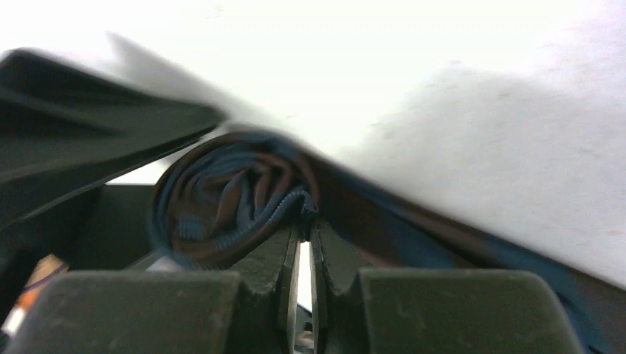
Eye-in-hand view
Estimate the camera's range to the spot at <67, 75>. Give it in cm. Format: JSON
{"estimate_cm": 12.8}
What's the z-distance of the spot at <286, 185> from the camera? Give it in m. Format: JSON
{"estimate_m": 0.134}
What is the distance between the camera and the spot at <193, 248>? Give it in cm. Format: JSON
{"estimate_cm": 13.5}
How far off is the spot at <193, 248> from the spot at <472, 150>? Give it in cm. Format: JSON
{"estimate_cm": 11.2}
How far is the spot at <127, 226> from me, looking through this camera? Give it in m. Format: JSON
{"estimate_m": 0.175}
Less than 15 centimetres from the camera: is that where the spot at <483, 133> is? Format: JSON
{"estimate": true}
